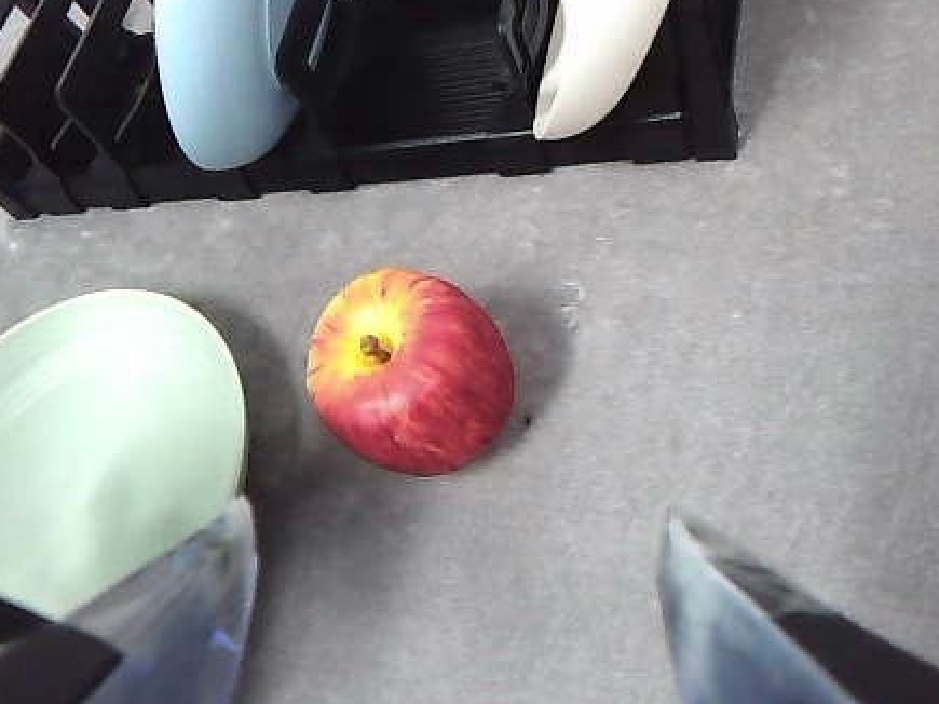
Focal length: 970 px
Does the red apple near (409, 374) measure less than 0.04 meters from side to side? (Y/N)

N

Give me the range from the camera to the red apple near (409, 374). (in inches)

12.5

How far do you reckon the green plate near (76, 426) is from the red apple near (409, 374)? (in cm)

21.2

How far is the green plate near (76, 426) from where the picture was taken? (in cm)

45.4

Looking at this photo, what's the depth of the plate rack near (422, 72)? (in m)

0.472

